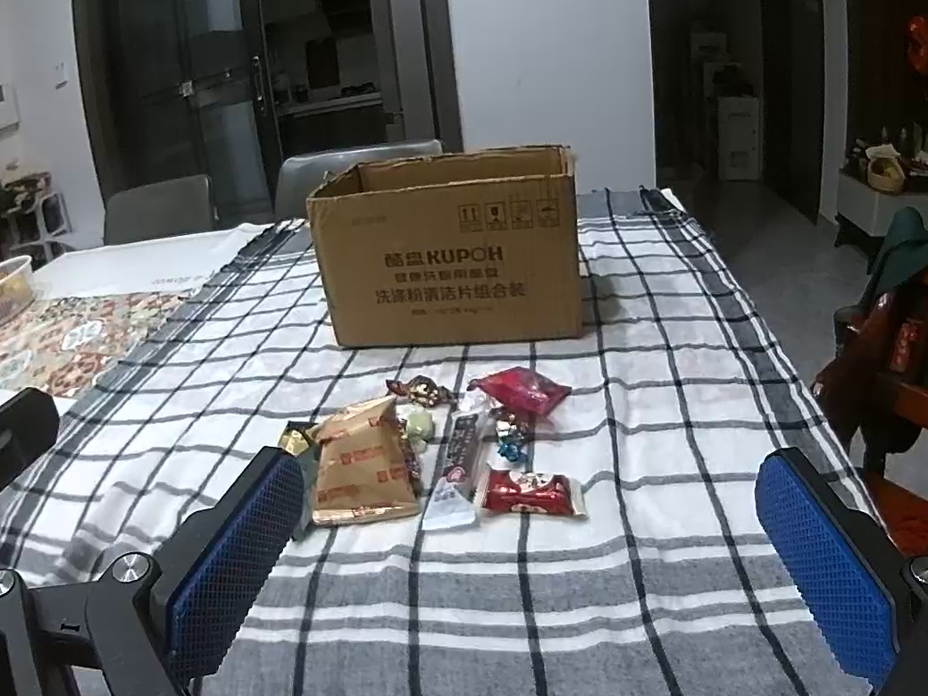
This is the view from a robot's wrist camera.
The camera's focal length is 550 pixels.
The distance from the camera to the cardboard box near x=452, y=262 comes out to 46.8 cm.
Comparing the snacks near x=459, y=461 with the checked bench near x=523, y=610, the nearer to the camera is the checked bench.
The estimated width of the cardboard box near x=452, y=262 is 23.3 cm.
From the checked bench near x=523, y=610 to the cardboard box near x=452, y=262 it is 29.5 cm.
